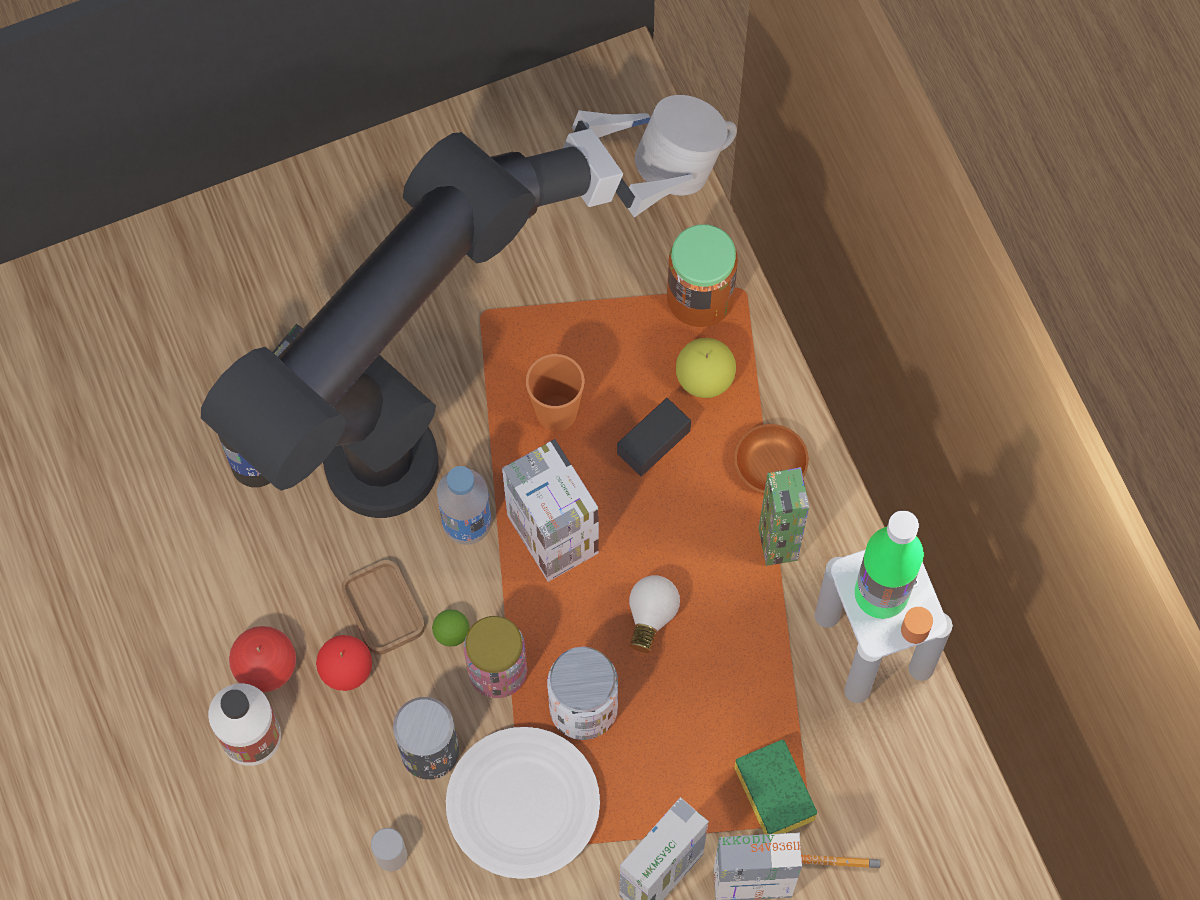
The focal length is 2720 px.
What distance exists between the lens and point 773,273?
12.986 ft

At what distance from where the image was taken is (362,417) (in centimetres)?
291.6

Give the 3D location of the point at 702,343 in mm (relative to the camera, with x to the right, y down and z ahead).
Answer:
(120, -125, 3183)

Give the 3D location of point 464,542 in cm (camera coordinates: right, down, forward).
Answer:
(-15.7, 10.7, 315.6)

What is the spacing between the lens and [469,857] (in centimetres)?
301.5

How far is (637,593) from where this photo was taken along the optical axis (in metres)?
3.089

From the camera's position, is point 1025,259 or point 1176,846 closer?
point 1176,846

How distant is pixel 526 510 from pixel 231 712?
391mm

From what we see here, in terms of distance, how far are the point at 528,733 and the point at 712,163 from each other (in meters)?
0.706

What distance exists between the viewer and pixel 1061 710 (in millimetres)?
3331

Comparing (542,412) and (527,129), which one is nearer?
(542,412)

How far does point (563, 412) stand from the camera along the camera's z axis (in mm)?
3133

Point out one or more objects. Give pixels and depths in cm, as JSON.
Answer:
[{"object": "jar", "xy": [702, 275], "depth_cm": 313.4}, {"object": "bottle", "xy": [889, 567], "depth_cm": 280.3}]

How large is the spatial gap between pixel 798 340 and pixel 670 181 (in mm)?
833

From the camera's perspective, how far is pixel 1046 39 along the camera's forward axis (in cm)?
439.1

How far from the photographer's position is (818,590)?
3144 mm

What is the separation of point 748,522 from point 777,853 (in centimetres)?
45.8
